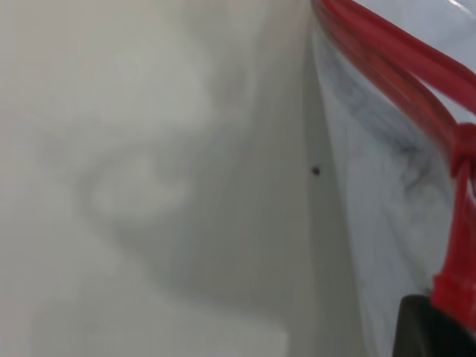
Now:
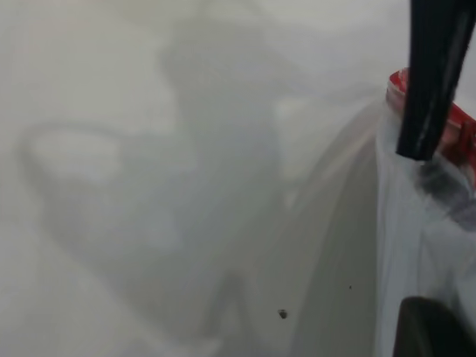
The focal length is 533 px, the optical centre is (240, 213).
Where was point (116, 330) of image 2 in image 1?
[158, 233]
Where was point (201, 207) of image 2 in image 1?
[206, 94]
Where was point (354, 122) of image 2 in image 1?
out of view
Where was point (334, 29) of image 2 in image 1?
out of view
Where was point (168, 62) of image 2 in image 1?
out of view
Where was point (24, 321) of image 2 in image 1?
[71, 250]
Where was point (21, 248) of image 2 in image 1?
[47, 187]
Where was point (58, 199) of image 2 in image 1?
[66, 131]
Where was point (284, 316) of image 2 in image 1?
[318, 173]
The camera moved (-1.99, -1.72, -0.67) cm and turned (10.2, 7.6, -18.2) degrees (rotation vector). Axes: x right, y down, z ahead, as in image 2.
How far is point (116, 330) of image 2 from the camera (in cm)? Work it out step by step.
Same point in image 1: (158, 233)
Lens distortion: small
Corrected for the turn = (158, 233) rotated by (-10.2, -7.6, 18.2) degrees = (65, 290)
Disparity in x = 65 - 116 = -51 px
Pixels from centre = 65 - 240 = -175 px
Depth = (focal length × move right - pixels from centre × move ahead) / disparity = (533 × (-1.99) - (-175) × (-0.67)) / (-51) = (-1060.67 - 117.25) / (-51) = -1177.92 / (-51) = 23.1 cm
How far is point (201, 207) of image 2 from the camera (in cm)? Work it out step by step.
Same point in image 1: (206, 94)
Lens distortion: small
Corrected for the turn = (206, 94) rotated by (-10.2, -7.6, 18.2) degrees = (161, 173)
Disparity in x = 161 - 201 = -40 px
Pixels from centre = 161 - 240 = -79 px
Depth = (focal length × move right - pixels from centre × move ahead) / disparity = (533 × (-1.99) - (-79) × (-0.67)) / (-40) = (-1060.67 - 52.93) / (-40) = -1113.6 / (-40) = 27.8 cm
